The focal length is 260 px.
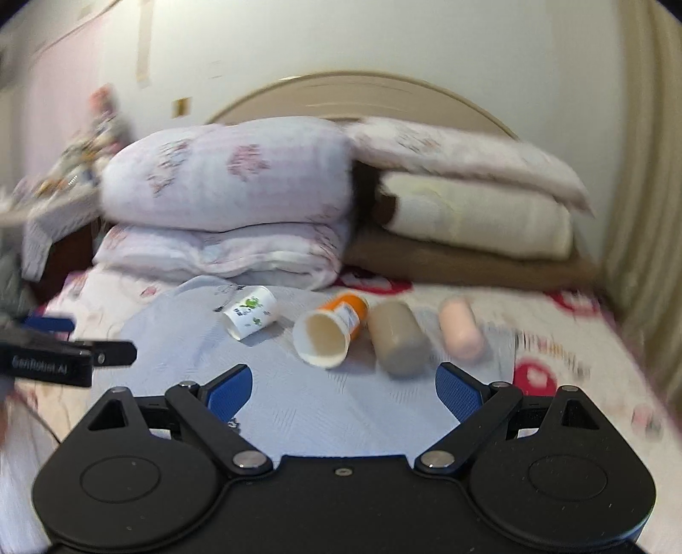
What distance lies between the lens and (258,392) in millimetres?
333

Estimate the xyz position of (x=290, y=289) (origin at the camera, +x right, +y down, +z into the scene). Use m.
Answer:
(-0.096, 0.005, 0.547)

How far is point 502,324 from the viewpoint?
43.9cm

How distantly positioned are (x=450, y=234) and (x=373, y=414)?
439 millimetres

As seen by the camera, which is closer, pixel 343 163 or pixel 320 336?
pixel 320 336

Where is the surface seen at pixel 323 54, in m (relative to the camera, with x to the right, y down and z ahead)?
(-0.046, -0.703, 0.605)

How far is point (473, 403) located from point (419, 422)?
220 millimetres

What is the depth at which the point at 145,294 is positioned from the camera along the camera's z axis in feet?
1.69

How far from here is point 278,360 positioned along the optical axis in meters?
0.39

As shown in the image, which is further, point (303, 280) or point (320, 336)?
point (303, 280)

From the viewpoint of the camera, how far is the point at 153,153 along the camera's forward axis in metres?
0.49

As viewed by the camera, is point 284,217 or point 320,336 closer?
point 320,336

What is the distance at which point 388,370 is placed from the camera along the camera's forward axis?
35.0 cm

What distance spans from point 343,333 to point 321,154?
0.35 m

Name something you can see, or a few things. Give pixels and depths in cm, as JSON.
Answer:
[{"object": "orange paper cup", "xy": [330, 327], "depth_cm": 37.6}, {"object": "pink cup", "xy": [461, 327], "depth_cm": 36.7}, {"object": "grey-brown cup", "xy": [398, 338], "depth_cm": 34.2}]

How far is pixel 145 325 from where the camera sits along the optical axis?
43.1 cm

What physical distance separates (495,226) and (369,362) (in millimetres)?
435

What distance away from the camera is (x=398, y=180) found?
21.95 inches
